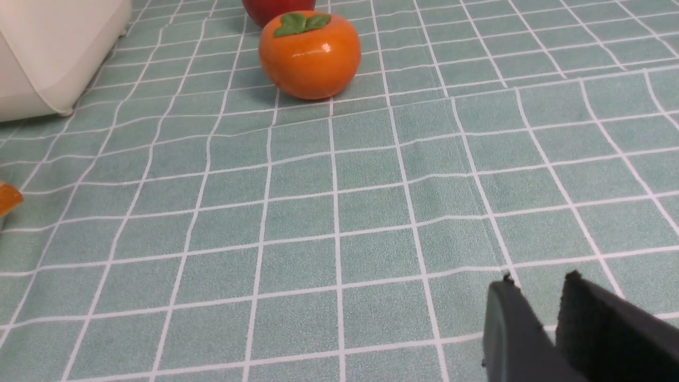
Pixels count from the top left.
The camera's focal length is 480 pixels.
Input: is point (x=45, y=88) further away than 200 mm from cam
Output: Yes.
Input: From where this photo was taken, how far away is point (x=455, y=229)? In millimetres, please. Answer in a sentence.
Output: Looking through the camera, point (x=455, y=229) is about 307 mm away.
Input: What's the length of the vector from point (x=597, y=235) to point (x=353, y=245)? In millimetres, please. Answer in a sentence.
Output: A straight line from point (x=597, y=235) to point (x=353, y=245) would be 148 mm long.
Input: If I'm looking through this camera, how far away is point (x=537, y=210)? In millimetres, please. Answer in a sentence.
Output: The scene depth at point (x=537, y=210) is 313 mm.
